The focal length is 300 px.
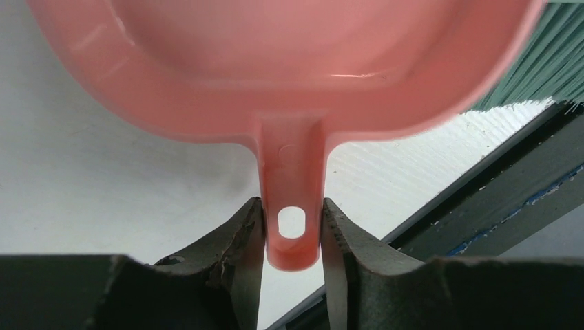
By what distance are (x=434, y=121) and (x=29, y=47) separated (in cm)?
14.5

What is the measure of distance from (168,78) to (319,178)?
0.07 meters

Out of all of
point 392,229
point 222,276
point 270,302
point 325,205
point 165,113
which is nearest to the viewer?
point 222,276

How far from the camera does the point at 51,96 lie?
0.383 ft

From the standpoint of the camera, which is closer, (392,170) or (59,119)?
(59,119)

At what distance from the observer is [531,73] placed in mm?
152

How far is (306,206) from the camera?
0.13m

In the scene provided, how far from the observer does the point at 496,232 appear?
0.28 m

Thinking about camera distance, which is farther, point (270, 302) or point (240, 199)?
point (270, 302)

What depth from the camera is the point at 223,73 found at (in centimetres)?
11.9

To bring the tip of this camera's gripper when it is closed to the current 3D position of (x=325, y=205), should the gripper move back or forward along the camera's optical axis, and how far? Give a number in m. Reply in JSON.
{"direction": "back", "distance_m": 0.022}

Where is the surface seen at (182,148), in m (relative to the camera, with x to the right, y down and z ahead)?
(-0.056, -0.009, 0.145)

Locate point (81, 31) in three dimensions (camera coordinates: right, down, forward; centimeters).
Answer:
(-6.8, -4.3, 9.3)

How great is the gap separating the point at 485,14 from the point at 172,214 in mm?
171

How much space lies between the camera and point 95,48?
0.10m

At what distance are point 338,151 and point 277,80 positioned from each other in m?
0.06

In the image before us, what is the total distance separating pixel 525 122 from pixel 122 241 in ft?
0.85

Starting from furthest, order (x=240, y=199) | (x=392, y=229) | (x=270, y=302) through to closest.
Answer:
1. (x=270, y=302)
2. (x=392, y=229)
3. (x=240, y=199)

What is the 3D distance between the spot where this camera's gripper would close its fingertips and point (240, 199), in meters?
0.04

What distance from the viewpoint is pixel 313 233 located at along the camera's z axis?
138mm

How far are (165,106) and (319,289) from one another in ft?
0.74

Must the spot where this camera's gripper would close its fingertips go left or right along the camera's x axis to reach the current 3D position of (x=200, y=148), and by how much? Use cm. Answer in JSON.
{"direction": "left", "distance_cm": 4.6}

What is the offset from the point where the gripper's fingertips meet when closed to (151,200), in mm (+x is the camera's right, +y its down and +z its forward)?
(-77, -1, 13)

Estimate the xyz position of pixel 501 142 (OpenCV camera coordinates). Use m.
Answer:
(0.134, -0.017, 0.194)

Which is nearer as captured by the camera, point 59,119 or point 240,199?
point 59,119

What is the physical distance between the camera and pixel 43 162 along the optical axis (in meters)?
0.13

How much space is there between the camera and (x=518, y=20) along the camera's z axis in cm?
8.8
